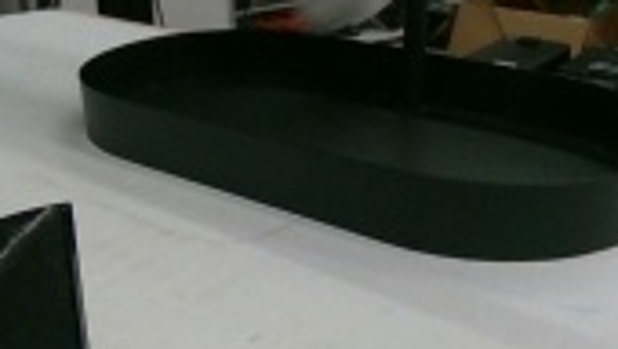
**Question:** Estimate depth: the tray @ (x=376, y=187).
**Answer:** About 28.6 cm.

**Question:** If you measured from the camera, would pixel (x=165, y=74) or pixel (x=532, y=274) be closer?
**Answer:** Pixel (x=532, y=274) is the nearer one.

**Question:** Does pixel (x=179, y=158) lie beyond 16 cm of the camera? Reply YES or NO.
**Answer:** YES.

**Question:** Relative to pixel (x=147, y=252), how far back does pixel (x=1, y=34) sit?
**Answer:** Close to 34.1 cm.

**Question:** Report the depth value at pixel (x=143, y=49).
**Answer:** Maybe 46.3 cm.

